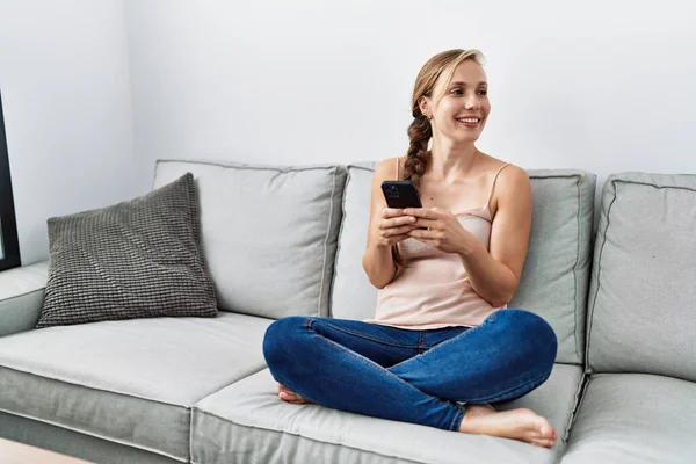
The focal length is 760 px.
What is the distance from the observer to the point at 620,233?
1.93m

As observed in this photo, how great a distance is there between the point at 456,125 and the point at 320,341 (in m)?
0.66

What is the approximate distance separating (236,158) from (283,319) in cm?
123

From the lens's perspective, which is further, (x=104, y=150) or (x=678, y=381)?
(x=104, y=150)

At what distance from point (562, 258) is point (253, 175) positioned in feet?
3.38

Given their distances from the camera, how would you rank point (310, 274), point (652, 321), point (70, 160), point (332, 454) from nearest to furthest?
point (332, 454)
point (652, 321)
point (310, 274)
point (70, 160)

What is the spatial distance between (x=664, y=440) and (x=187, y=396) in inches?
40.3

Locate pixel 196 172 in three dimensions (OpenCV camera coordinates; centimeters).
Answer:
(-51, -20, 258)

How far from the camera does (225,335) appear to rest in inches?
85.4

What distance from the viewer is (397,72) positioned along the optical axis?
246 cm

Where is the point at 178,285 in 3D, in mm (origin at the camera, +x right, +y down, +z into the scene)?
(-520, 165, 2330)

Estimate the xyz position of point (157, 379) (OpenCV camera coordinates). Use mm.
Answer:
(-458, 355, 1829)

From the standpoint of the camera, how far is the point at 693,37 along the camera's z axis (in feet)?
6.64

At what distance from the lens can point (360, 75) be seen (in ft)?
8.29

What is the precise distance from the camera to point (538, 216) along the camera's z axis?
201 cm

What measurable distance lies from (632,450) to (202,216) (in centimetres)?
154

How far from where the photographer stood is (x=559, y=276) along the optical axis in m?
1.98

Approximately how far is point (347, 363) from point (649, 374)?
0.77m

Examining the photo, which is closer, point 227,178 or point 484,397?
point 484,397

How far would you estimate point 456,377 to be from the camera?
158 cm

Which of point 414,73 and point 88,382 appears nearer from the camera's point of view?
point 88,382

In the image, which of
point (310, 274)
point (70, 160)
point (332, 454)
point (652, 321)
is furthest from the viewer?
point (70, 160)

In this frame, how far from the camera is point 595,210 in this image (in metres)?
2.12
